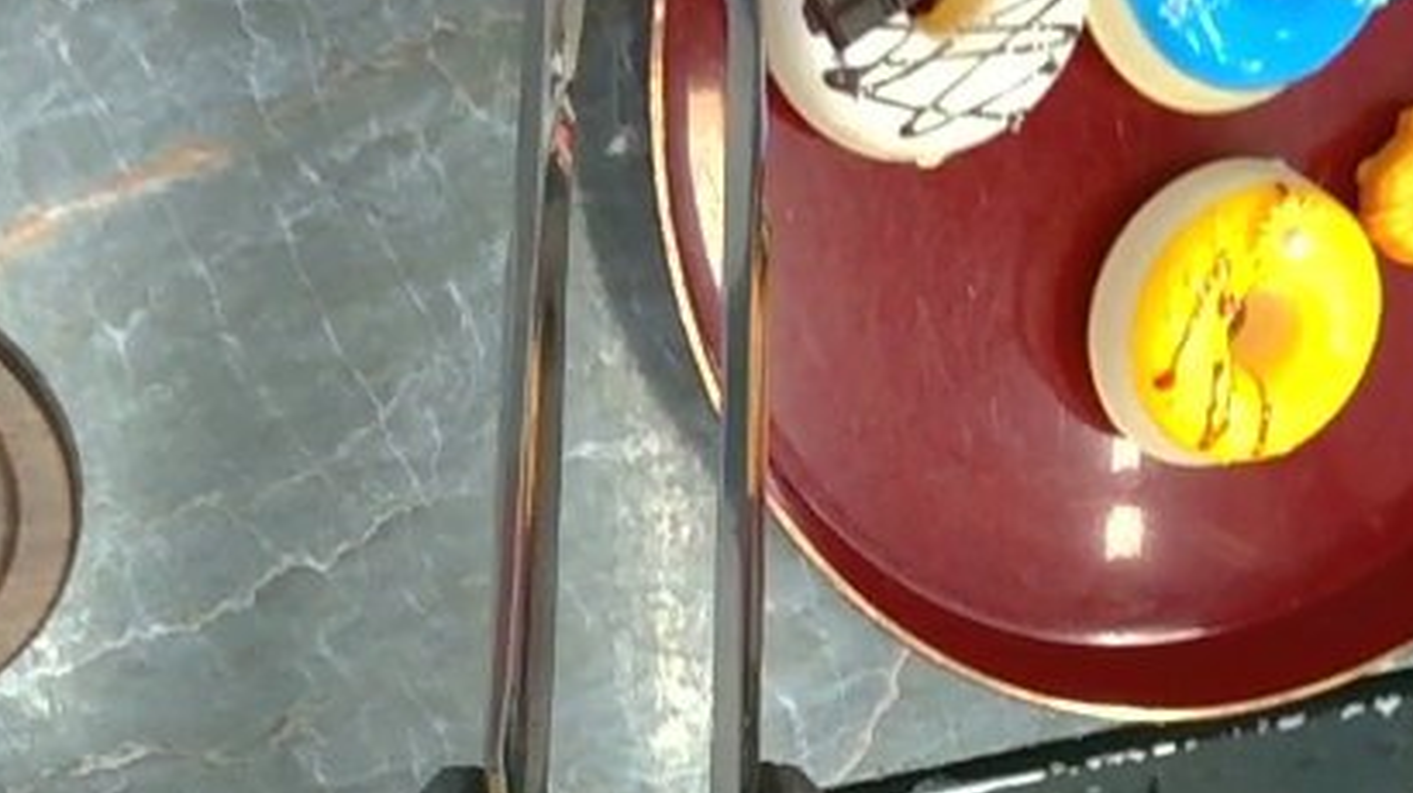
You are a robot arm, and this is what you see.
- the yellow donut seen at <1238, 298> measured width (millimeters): 68
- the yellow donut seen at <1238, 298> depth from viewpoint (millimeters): 324
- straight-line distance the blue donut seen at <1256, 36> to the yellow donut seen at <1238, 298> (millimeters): 54
